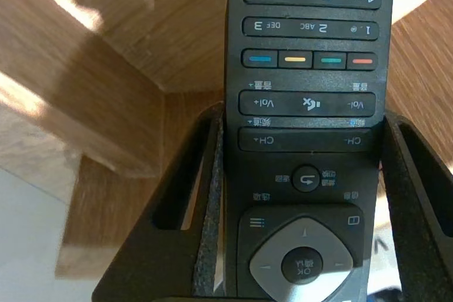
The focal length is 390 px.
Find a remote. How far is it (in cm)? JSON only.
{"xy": [310, 32], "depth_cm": 10.1}
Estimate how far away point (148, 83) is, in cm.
21.6
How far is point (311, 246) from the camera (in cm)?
10.3
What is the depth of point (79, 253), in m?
0.152
